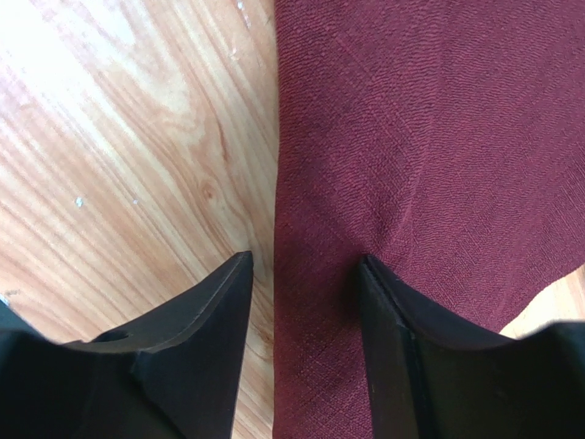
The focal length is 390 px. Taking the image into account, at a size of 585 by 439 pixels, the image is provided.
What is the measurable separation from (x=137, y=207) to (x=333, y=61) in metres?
0.083

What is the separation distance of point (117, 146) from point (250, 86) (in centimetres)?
4.9

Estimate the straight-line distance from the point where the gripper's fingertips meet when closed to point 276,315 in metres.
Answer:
0.023

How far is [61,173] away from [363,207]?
101 mm

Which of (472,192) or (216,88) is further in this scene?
(472,192)

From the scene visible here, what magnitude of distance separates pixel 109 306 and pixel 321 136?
0.096 meters

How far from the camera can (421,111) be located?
140 millimetres

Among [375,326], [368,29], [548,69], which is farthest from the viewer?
[548,69]

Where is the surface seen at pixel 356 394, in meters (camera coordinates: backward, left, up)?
(-0.156, -0.026, -0.070)

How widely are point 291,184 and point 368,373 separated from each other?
6.7 centimetres

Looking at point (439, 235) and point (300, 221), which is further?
point (439, 235)

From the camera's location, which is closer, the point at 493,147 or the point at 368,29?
the point at 368,29

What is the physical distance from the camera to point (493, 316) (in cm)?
20.2

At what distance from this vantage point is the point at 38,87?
0.387 feet

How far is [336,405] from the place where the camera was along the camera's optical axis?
155 mm

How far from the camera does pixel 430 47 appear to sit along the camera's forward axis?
0.447 feet

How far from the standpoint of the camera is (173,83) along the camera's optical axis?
130mm

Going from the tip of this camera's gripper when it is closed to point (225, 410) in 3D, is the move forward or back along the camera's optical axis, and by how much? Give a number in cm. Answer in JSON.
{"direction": "back", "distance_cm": 4.1}

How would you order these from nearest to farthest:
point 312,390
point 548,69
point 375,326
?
point 375,326
point 312,390
point 548,69

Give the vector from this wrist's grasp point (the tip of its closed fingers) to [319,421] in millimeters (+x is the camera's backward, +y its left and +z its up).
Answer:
(-5, -7, -63)

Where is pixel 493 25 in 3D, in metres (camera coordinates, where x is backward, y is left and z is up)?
(-0.162, -0.085, 0.082)

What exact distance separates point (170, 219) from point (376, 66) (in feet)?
0.293

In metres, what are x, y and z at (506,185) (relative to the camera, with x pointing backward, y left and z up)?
(-0.185, -0.103, 0.016)

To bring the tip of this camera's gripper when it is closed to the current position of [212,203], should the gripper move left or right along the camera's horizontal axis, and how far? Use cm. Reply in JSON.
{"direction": "left", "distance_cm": 3.2}

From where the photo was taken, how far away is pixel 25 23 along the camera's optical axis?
0.371 ft

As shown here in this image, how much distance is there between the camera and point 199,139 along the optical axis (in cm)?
13.7

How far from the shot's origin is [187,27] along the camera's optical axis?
0.127 meters
